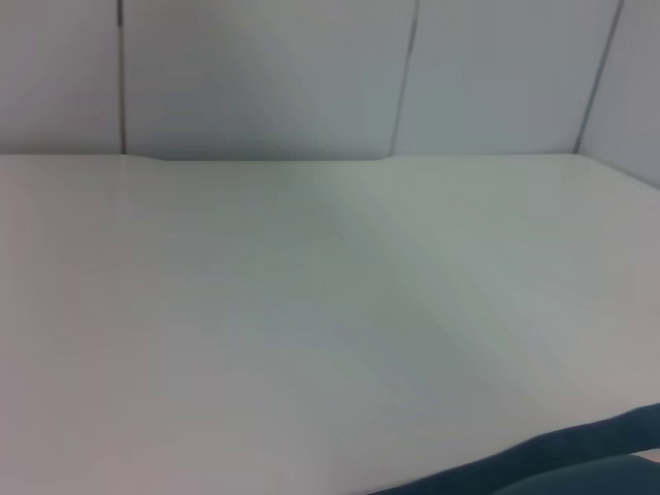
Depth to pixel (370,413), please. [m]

It's 0.43 metres away.

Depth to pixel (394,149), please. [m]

It's 0.95 metres away.

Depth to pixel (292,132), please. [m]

It's 0.88 metres away.

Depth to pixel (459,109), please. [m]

It's 0.97 metres away.

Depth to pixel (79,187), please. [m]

It's 0.71 metres away.

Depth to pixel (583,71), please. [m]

It's 1.03 metres away.

